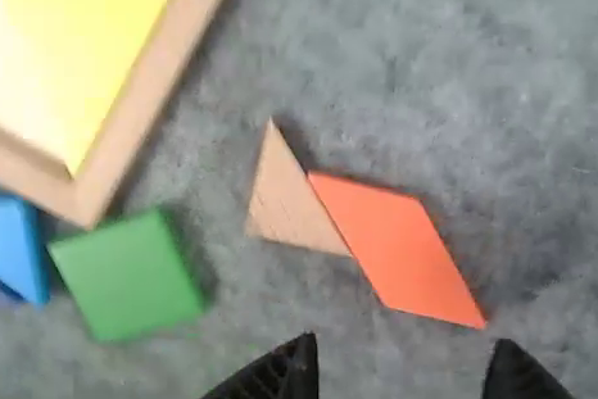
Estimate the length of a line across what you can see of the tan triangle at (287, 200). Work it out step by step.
Actual span ≈ 2.2 cm
Endpoints: (246, 224), (311, 187)
Span in the image = √((311 − 246)² + (224 − 187)²) = 75 px
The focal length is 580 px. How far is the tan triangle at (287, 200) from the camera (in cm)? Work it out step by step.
Depth = focal length × actual span / span in the image = 580 × 2.2 / 75 = 17.0 cm
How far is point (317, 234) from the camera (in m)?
0.171
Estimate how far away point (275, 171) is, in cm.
16.5
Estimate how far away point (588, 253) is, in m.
0.189
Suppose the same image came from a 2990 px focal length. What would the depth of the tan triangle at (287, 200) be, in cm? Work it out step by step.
Depth = focal length × actual span / span in the image = 2990 × 2.2 / 75 = 87.7 cm
